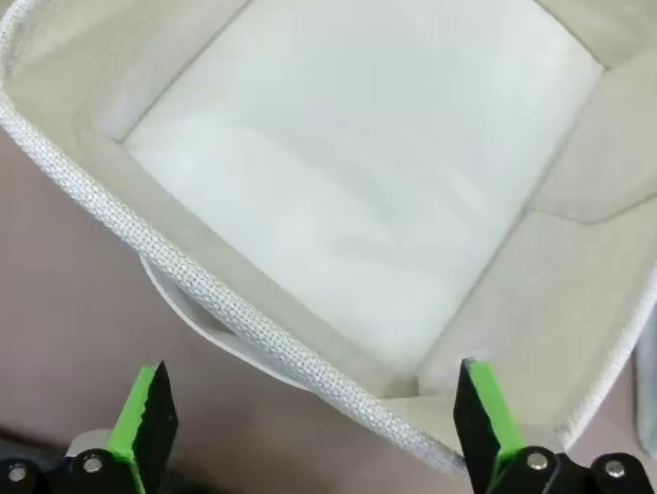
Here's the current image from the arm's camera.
Give an estimate of the distance between the point at (154, 323) and the point at (268, 150). Give it in mm. Tell me briefly.
approx 106 mm
I want to know how far the point at (641, 239) is from the camera. Give it in mm. Answer in a sentence.
I'd say 162 mm.
What's the range from the camera to the point at (154, 323) in mm? Tell me briefly.
Maybe 247 mm.
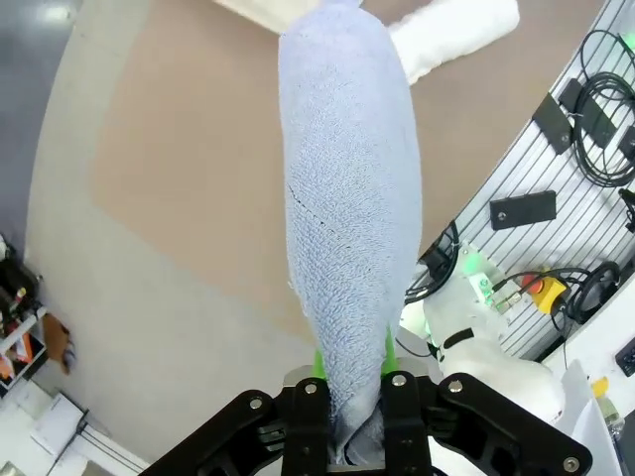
Give an estimate of the distance between the point at (500, 375) and the point at (98, 168). Give it in mm. Tell me briefly.
approx 759 mm
I want to know how far the point at (278, 355) is from the camera. Give it in mm. Answer in a sentence.
I'd say 1845 mm.
What's the range from the camera to the point at (99, 250) in mm? Tell me briefly.
Maybe 1759 mm.
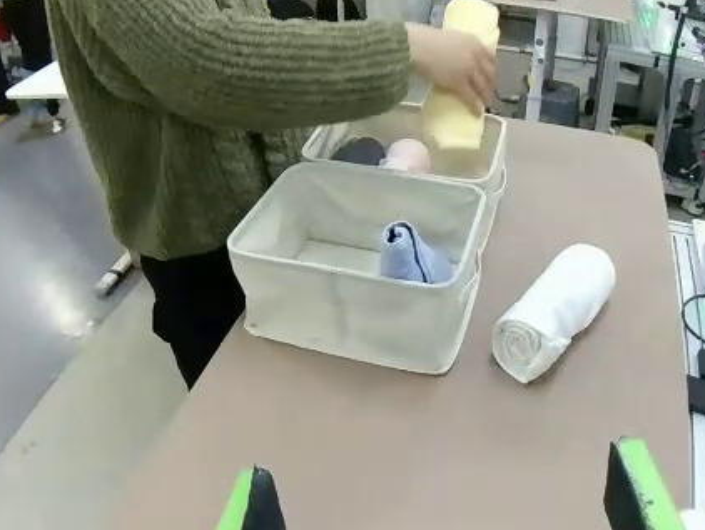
Give an estimate of the distance between the point at (127, 189) and the point at (304, 517). Give it in mm. Tell me briefly.
approx 515 mm
I want to know how far the point at (304, 517) is from the camera. Give it in mm. Answer in a sentence.
I'd say 576 mm.
What's the range from the camera to the point at (234, 111) in mm? Tell me briefly.
Maybe 614 mm.
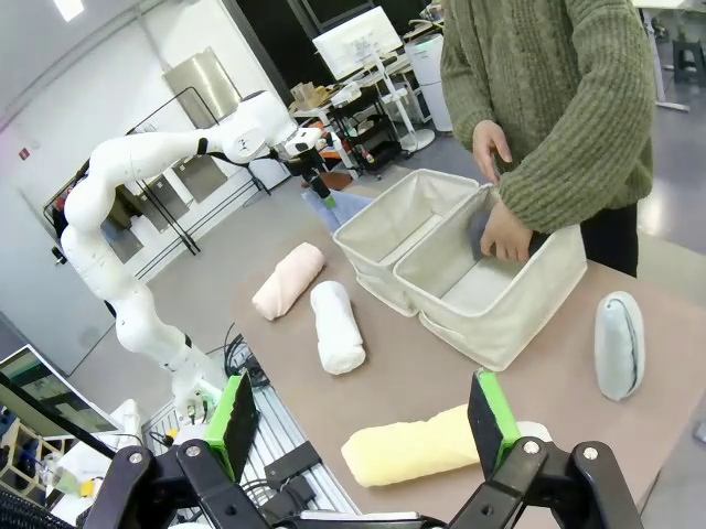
Give an estimate of the distance between the point at (72, 352) and the point at (106, 114). Give it in mm. Tell me briefly.
approx 2635 mm
I want to know how far the point at (179, 219) is from the camera. Give it in mm. Answer in a sentence.
I'd say 4113 mm.
What's the range from the camera to the point at (435, 367) in mm? Tell me briefly.
Maybe 677 mm.
